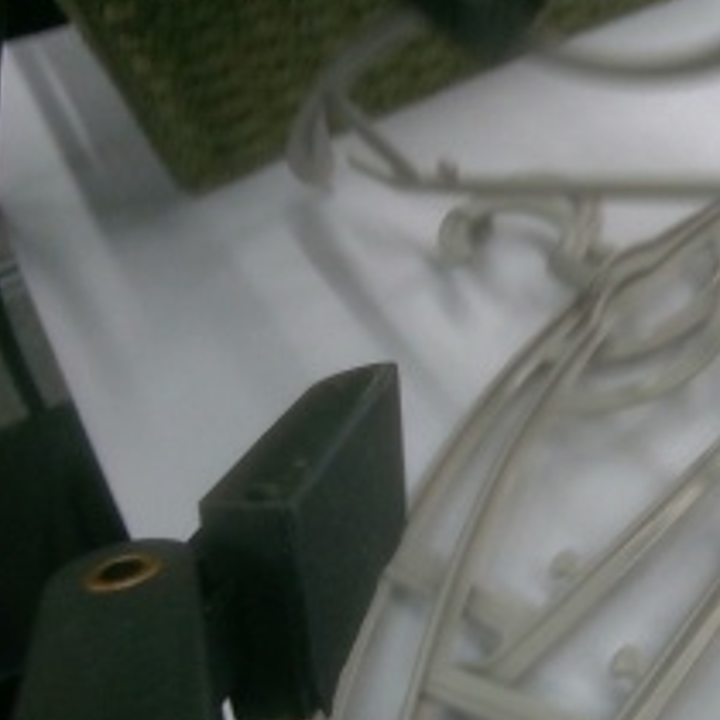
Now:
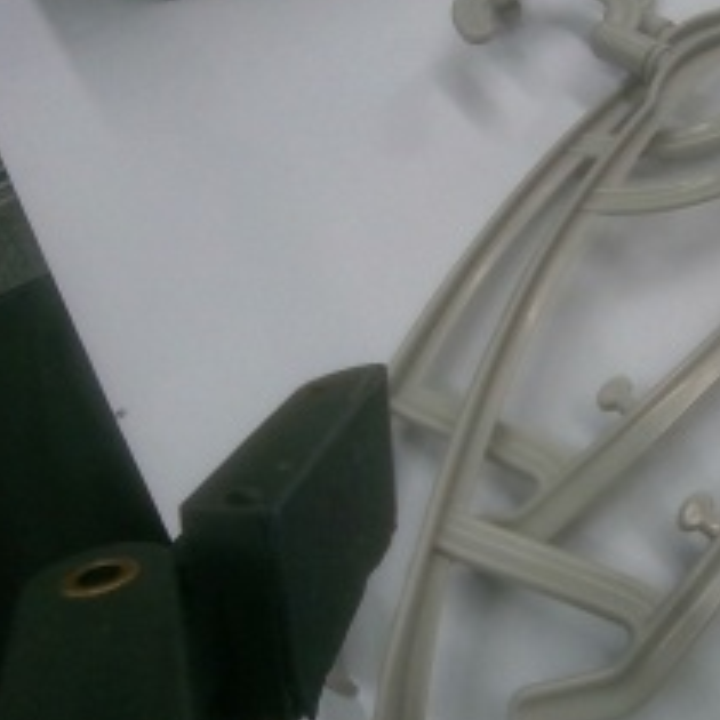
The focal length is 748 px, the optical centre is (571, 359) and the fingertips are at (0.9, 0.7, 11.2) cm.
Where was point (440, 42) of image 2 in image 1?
[425, 254]
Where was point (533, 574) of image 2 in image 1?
[495, 713]
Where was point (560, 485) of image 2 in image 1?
[522, 637]
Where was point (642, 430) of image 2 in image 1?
[590, 589]
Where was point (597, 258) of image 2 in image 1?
[553, 451]
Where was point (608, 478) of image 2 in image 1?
[558, 632]
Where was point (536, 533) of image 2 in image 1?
[501, 677]
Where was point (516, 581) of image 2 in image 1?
[482, 719]
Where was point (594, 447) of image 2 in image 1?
[550, 604]
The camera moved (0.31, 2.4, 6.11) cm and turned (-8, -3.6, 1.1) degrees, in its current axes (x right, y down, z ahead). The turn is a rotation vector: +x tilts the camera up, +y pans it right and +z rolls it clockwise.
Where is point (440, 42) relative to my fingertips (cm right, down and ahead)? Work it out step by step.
In image 1: (425, 254)
Lens distortion: small
Corrected for the turn = (425, 254) rotated by (8, 3.6, -1.1) degrees = (467, 149)
Shift in y = 149 - 42 = 107 px
Pixels from centre = 149 - 359 = -210 px
Depth = (focal length * move down - pixels from centre * move ahead) / shift = (748 * 2.4 - (-210) * 6.11) / 107 = (1795.2 - (-1283.1)) / 107 = 3078.3 / 107 = 28.8 cm
Right of the camera = (x - centre x) * depth / focal length = (440 - 571) * 28.8 / 748 = -5.0 cm
Down from the camera = (y - centre y) * depth / focal length = (42 - 359) * 28.8 / 748 = -12.2 cm
Offset = (right, down, depth) - fingertips = (-5.0, -12.2, 28.8) - (0.9, 0.7, 11.2) = (-5.9, -12.9, 17.6) cm
Between the fingers? no
